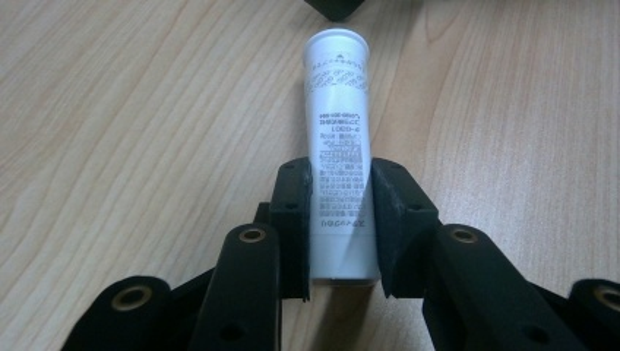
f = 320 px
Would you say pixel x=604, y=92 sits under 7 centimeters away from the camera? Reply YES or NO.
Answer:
NO
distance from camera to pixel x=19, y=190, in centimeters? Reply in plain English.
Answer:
The distance between the lens and pixel x=19, y=190 is 12.5 centimeters.
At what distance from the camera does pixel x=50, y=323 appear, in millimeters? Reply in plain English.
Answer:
Relative to the camera, pixel x=50, y=323 sits at a depth of 104 millimeters.
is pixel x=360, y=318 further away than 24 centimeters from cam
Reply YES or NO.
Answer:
NO
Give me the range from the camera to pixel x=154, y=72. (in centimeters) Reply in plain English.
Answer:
The distance between the lens and pixel x=154, y=72 is 14.7 centimeters.
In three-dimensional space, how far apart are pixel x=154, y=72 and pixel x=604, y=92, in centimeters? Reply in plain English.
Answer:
Pixel x=154, y=72 and pixel x=604, y=92 sit about 19.6 centimeters from each other.
